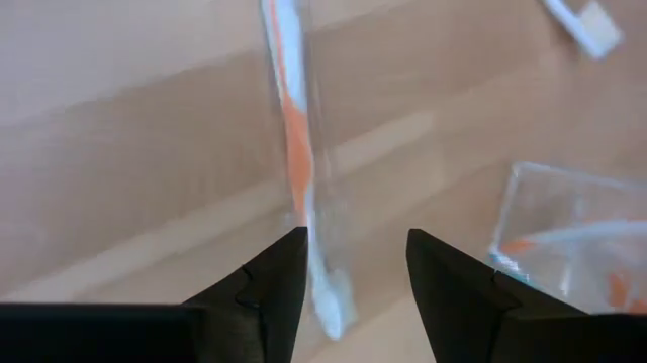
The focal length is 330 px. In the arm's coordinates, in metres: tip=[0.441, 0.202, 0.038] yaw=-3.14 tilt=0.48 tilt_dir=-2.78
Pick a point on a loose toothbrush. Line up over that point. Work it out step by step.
Loose toothbrush: at (298, 151)
Where the gripper would land: (312, 214)
Offset right in the picture ≈ -0.006 m
Offset up in the picture ≈ 0.028 m
Picture right, in the arm's axes = (cos(yaw), sin(yaw)) = (cos(-3.14), sin(-3.14)) = (-1.000, -0.002)
Picture up, in the arm's axes = (-sin(yaw), cos(yaw)) = (0.002, -1.000)
Move = offset right * picture right + offset up * picture up = -0.006 * (-1.000, -0.002) + 0.028 * (0.002, -1.000) = (0.006, -0.028) m
New position = tip + move = (0.441, 0.202) + (0.006, -0.028) = (0.447, 0.174) m
Distance to move = sqrt(0.006^2 + (-0.028)^2) = 0.029 m
Lined up before moving (within 0.02 m)? 0.029 >= 0.02, so no
